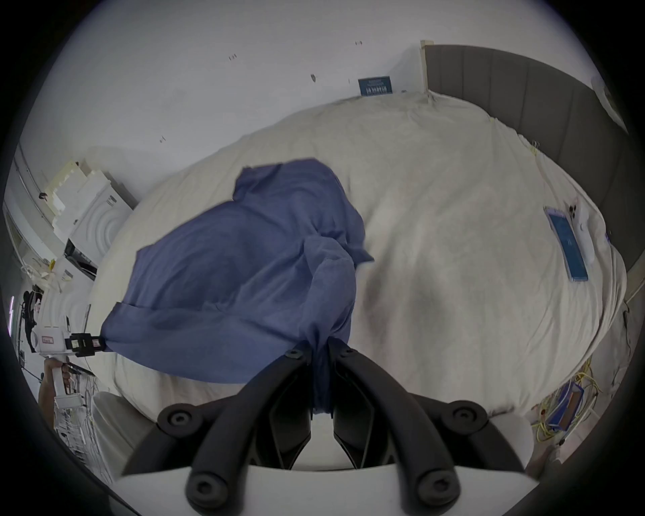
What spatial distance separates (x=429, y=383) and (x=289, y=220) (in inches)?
11.57

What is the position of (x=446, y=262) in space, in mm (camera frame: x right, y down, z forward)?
(155, 5, 208)

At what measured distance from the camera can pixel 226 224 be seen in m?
0.343

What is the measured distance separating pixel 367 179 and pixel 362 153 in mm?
105

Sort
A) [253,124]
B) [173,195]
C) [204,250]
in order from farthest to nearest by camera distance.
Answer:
[253,124] → [173,195] → [204,250]

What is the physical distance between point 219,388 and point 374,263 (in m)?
0.269

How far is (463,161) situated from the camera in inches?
11.16

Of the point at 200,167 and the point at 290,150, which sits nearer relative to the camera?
the point at 290,150

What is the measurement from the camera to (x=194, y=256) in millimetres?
315

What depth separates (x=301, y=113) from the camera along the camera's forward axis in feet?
2.508

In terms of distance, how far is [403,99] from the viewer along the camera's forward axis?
0.578 m

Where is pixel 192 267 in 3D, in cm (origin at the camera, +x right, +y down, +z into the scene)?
(-23.9, 1.7, 29.8)

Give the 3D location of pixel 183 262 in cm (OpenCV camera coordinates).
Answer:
(-27.5, 0.7, 31.3)

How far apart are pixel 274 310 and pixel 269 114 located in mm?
1053

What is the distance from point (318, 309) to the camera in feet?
0.403

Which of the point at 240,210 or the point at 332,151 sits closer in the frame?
the point at 240,210

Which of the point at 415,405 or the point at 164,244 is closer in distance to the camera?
the point at 415,405

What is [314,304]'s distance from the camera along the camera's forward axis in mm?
126

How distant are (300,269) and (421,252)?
0.519 ft

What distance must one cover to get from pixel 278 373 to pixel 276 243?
9.31 inches

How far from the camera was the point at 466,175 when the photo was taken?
26.4 cm

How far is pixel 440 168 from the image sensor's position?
0.290 meters

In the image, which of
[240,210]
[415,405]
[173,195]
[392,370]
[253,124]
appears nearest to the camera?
[415,405]
